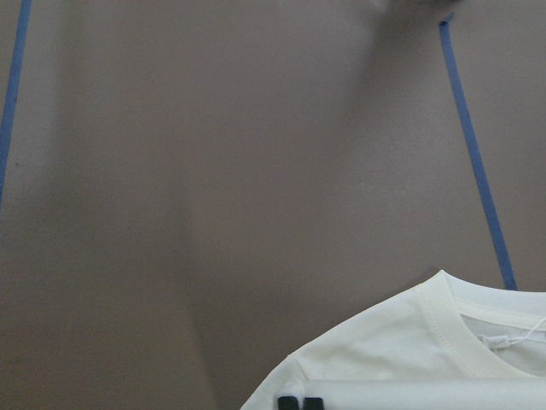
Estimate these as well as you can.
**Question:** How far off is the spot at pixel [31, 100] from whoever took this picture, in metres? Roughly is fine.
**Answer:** approximately 0.34m

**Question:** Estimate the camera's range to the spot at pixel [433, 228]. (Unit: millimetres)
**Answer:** approximately 321mm

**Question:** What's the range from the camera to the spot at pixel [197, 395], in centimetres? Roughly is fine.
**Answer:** approximately 27cm

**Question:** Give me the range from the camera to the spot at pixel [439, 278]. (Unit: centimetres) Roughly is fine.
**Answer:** approximately 30cm

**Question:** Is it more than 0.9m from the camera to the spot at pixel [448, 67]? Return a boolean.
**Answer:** false

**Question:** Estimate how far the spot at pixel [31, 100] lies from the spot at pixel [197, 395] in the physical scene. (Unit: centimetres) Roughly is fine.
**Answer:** approximately 28cm

